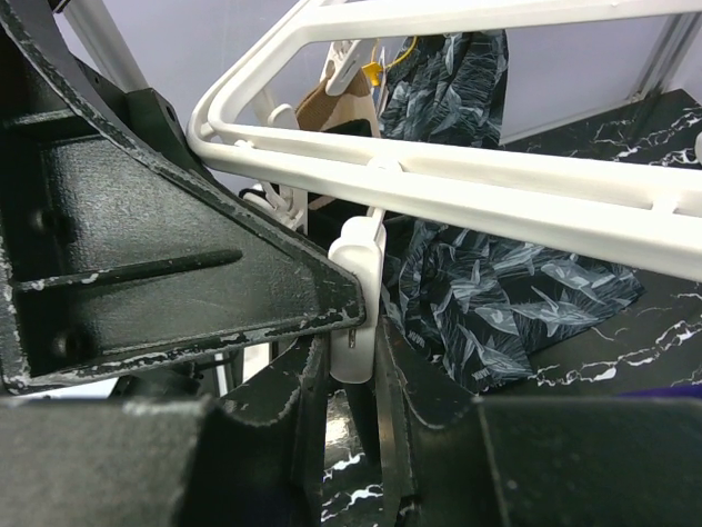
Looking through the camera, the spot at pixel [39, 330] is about 10.3 cm away.
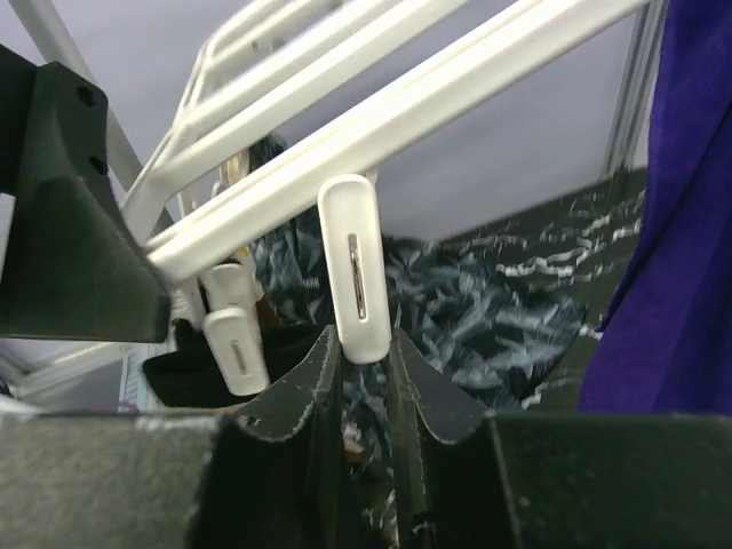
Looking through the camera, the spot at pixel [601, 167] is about 74.7 cm away.
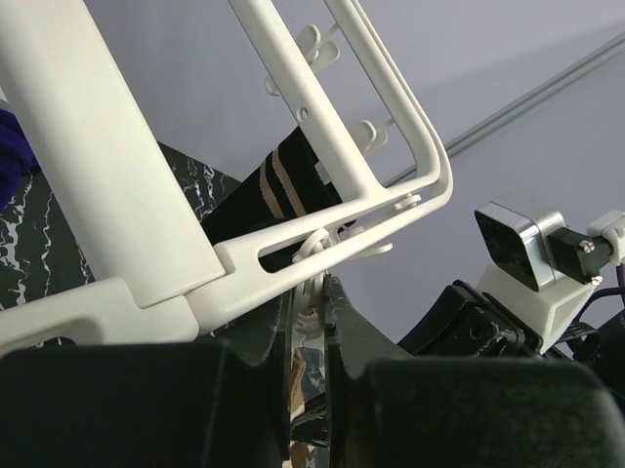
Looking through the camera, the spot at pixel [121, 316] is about 8.6 cm away.
